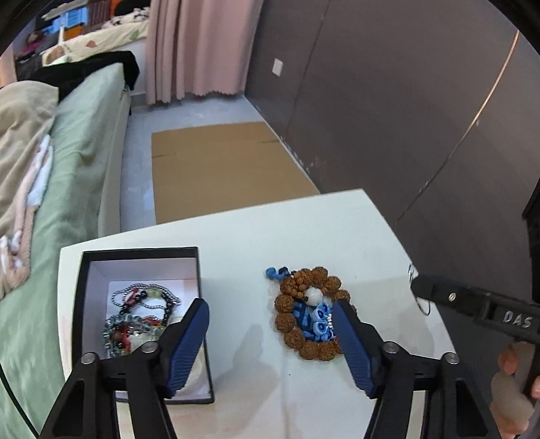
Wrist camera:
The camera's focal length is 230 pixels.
Input: Could you estimate how far the point at (x=213, y=327) is from the camera? Tell me briefly.
Output: The depth at the point at (x=213, y=327) is 185 mm.
Input: Relative to the camera, is the point at (x=104, y=185) nearer than the point at (x=217, y=186)? (yes/no)
Output: yes
Input: Depth ordering question: the point at (x=287, y=51) in front of the point at (x=283, y=211) relative to the camera? (yes/no)
Output: no
Input: Distance of the point at (x=90, y=230) from the lens? Answer in a sentence.
Output: In this image, the depth of the point at (x=90, y=230) is roughly 336 mm.
Input: Tell me how far into the scene the point at (x=315, y=238) sits, measured from the camera. Answer in a sentence.
Output: The distance between the camera and the point at (x=315, y=238) comes out to 271 mm.
Input: The point at (x=104, y=185) is how far from the point at (x=213, y=327)? Reply in plain English.
Output: Straight-line distance, the point at (x=213, y=327) to the point at (x=104, y=185): 520 mm.
Input: how far is the point at (x=217, y=186) from the point at (x=90, y=230) in real life
Answer in a sentence.
Output: Measured point to point, the point at (x=90, y=230) and the point at (x=217, y=186) are 611 mm apart.
